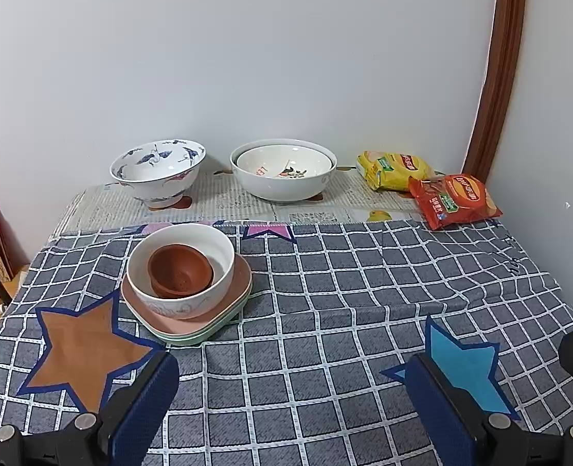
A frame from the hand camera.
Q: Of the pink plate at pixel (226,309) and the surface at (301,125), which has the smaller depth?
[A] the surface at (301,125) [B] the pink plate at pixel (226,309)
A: [B]
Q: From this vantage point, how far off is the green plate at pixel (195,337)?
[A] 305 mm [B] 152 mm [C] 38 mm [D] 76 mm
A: [A]
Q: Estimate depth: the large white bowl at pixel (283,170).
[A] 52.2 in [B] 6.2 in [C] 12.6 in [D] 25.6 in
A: [D]
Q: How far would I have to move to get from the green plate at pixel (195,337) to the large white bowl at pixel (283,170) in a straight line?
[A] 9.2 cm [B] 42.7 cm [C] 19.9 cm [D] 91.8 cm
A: [B]
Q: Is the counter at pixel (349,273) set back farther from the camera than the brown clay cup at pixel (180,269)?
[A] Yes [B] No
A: [A]
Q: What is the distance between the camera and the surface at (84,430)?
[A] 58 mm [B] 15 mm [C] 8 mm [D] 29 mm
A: [A]
